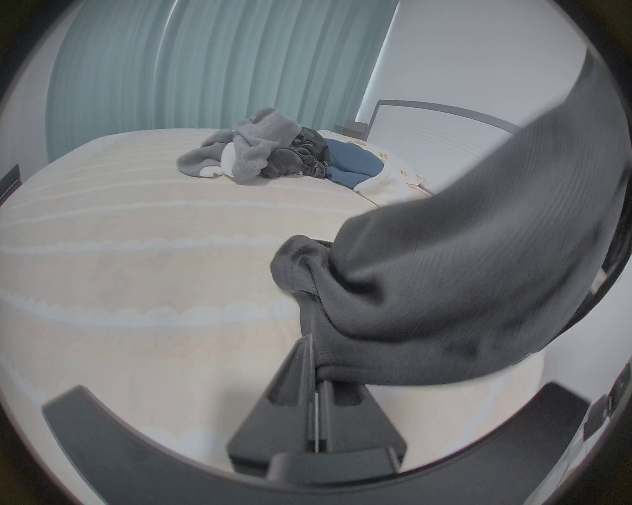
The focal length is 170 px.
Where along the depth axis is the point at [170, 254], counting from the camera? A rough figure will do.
12 cm
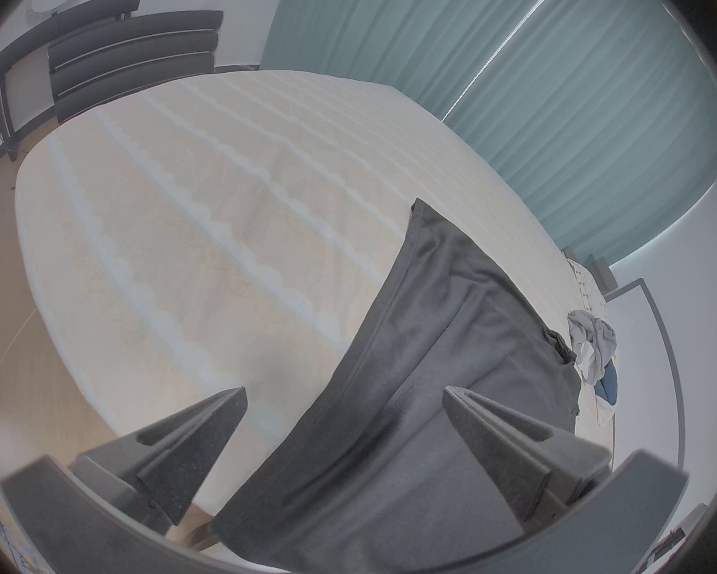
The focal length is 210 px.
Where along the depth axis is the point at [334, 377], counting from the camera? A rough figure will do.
14 cm
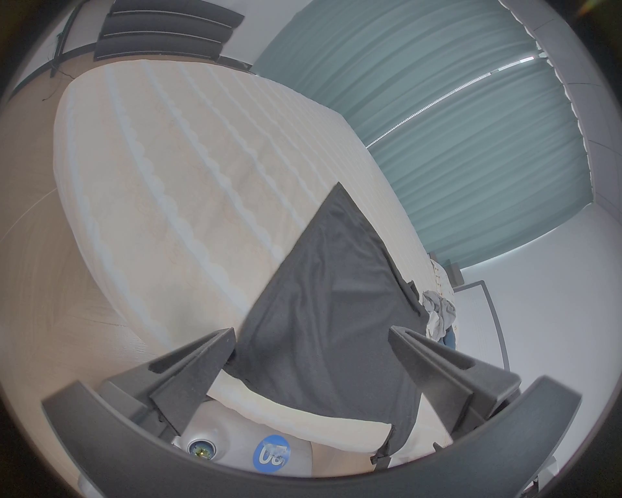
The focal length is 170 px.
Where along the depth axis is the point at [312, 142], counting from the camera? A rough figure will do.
42 cm
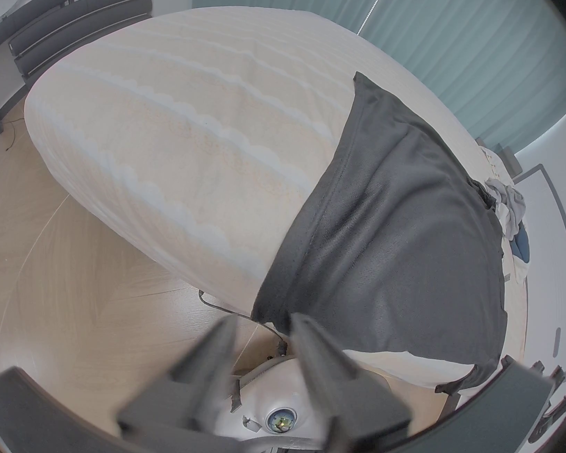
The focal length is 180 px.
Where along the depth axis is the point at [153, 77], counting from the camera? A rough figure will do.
13 cm
